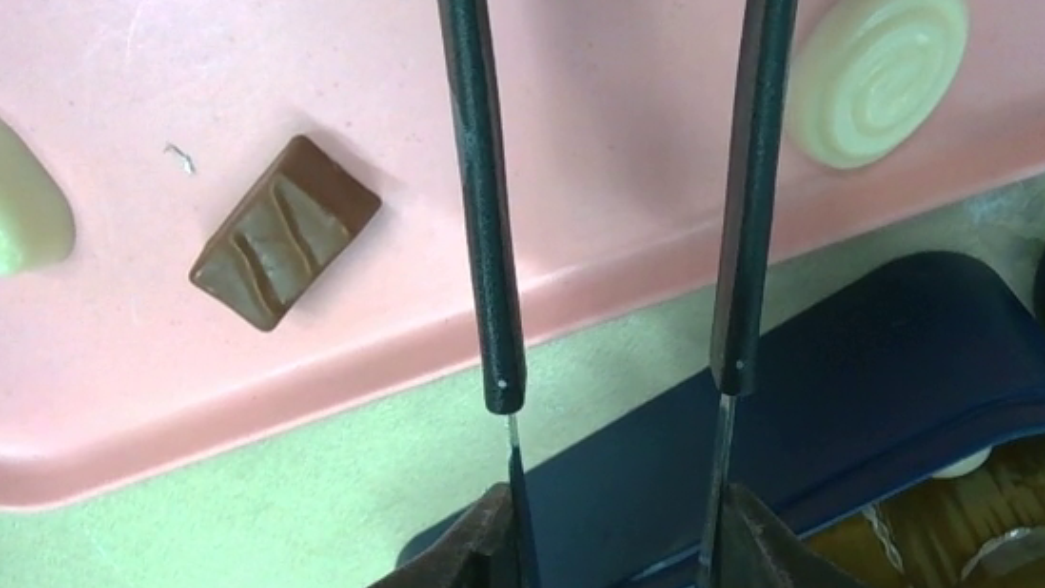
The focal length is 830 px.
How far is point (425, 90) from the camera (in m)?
0.155
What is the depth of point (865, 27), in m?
0.142
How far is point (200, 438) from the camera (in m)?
0.195
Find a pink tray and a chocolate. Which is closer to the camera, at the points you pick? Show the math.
Pink tray: pixel (27, 389), depth ≈ 19.3 cm
Chocolate: pixel (307, 208), depth ≈ 15.5 cm
Comparison: 15.5 < 19.3
Answer: chocolate
